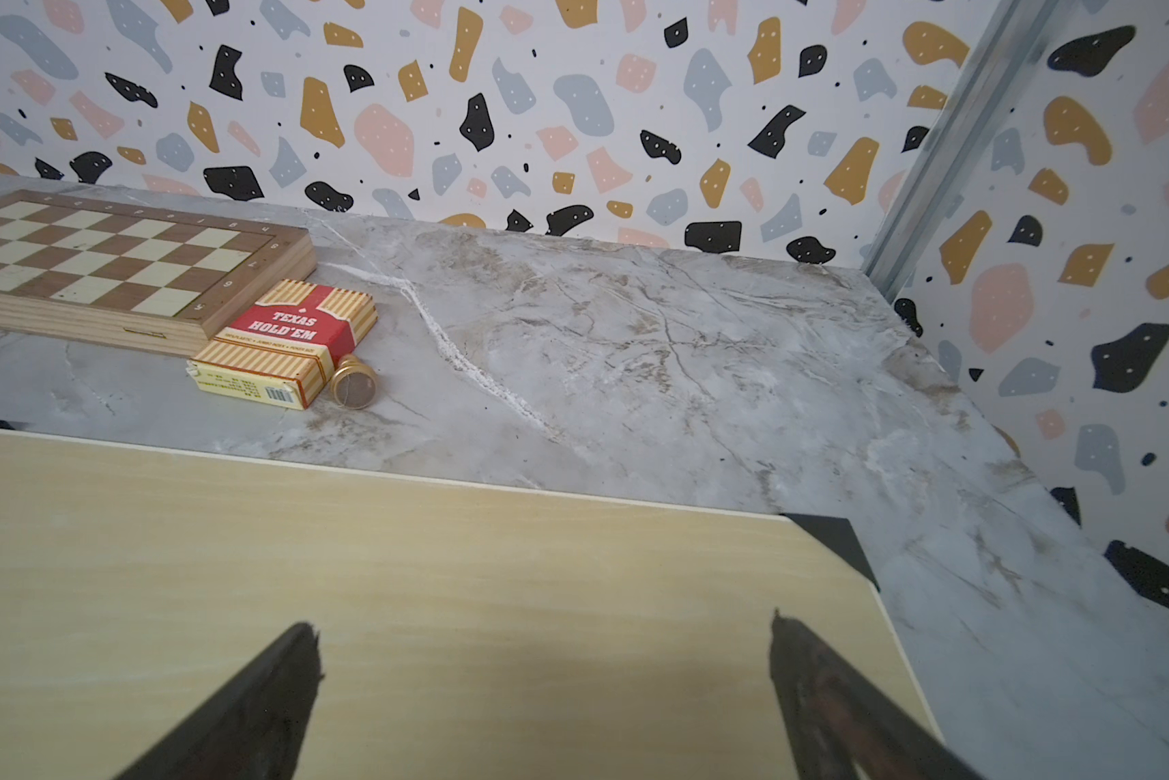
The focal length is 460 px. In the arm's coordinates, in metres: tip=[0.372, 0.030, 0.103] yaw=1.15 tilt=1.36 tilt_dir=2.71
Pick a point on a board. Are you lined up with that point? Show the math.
Board: pixel (58, 265)
Going straight down, the gripper lands at: (529, 776)
Error right in the picture ≈ -0.312 m
Error up in the picture ≈ 0.227 m
Picture right, in the arm's axes = (cos(yaw), sin(yaw)) = (cos(1.15), sin(1.15)) = (0.408, 0.913)
Picture up, in the arm's axes = (-sin(yaw), cos(yaw)) = (-0.913, 0.408)
Move = error right · picture right + error up · picture up = -0.312 · (0.408, 0.913) + 0.227 · (-0.913, 0.408) = (-0.335, -0.192) m
Goal = tip + move = (0.372, 0.030) + (-0.335, -0.192) = (0.037, -0.162) m
Distance to move = √((-0.335)² + (-0.192)²) = 0.386 m
Lined up (within 0.02 m)? 0.386 ≥ 0.02, so no
